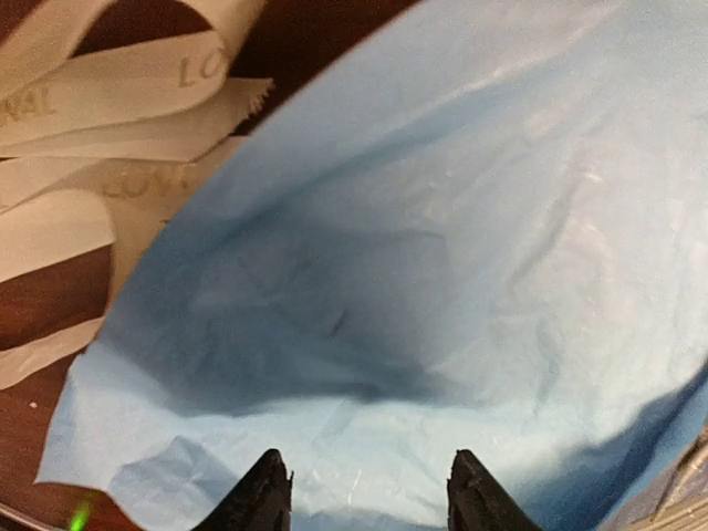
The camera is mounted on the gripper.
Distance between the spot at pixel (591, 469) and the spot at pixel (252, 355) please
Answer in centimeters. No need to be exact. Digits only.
17
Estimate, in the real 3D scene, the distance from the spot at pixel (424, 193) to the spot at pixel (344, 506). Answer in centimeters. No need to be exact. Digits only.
13
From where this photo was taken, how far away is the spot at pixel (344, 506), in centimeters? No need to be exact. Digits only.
14
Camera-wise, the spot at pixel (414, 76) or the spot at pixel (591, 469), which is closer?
spot at pixel (414, 76)
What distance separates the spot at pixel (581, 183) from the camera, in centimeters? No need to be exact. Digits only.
10
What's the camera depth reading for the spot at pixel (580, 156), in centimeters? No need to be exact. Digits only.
10
